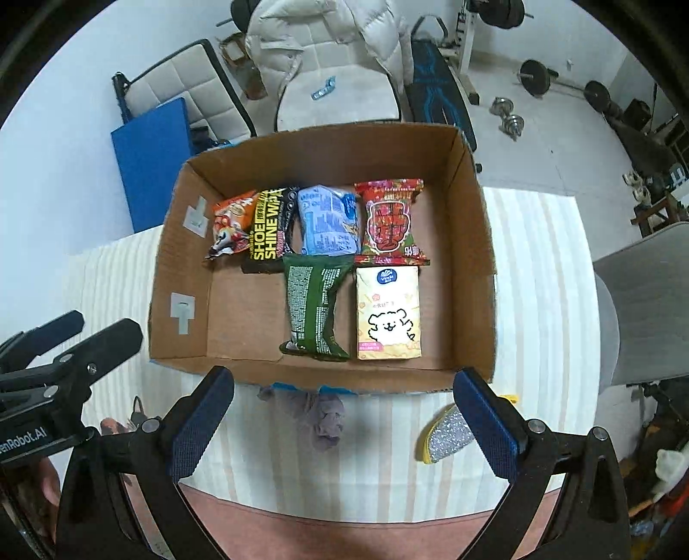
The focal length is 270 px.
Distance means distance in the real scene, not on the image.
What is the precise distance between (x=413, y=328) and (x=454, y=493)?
24.0 cm

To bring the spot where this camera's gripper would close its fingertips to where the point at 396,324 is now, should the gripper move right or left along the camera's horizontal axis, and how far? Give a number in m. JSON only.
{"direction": "right", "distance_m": 0.049}

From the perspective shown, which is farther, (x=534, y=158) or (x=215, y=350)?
(x=534, y=158)

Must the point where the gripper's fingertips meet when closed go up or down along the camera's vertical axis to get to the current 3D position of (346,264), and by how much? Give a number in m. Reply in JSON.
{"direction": "up", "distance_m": 0.064}

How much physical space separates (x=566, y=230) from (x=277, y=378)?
0.427 m

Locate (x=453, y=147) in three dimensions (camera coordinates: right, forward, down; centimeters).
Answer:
(12.0, 24.2, -15.8)

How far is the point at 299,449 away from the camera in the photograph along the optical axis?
290mm

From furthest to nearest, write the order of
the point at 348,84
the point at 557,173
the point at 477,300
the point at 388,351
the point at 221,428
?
the point at 557,173 → the point at 348,84 → the point at 221,428 → the point at 388,351 → the point at 477,300

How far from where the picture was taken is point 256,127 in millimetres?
1285

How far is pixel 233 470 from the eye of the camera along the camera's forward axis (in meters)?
0.295

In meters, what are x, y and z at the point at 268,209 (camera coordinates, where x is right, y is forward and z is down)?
(-0.092, 0.310, -0.102)

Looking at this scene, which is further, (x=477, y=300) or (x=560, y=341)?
(x=560, y=341)

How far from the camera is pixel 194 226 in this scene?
0.981 feet

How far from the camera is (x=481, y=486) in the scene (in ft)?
0.800

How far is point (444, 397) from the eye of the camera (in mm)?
278

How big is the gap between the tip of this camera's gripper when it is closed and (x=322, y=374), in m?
0.123

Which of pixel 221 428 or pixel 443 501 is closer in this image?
pixel 443 501

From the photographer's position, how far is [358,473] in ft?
0.898

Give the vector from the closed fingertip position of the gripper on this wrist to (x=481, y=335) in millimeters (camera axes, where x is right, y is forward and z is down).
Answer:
(117, 75, 2)

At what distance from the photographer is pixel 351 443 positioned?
283 millimetres

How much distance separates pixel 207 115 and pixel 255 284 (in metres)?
0.748

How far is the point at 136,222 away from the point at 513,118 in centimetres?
174.7

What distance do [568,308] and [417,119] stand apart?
1.098 metres

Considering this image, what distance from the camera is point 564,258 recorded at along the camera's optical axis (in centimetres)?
27.8

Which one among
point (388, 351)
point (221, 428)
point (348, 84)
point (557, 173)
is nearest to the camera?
point (388, 351)

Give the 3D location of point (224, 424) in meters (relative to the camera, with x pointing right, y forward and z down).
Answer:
(-0.166, 0.309, 0.184)

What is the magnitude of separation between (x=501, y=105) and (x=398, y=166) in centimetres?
139.1
